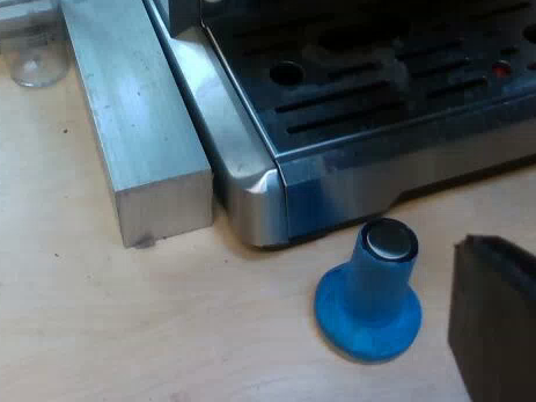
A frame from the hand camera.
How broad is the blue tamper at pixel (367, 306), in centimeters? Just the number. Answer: 4.8
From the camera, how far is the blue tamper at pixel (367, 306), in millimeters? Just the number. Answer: 320
